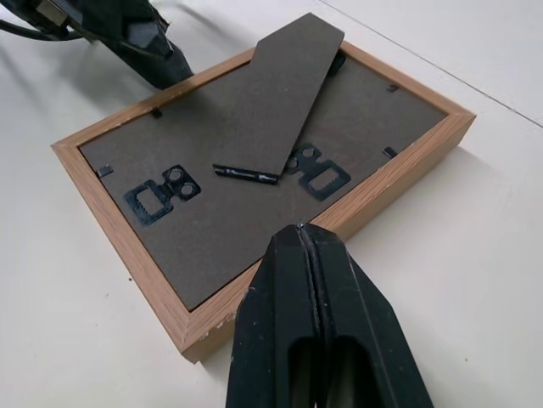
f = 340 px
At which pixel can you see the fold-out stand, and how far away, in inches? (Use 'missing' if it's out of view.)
(281, 99), 6.3in
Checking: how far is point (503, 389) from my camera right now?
~4.6in
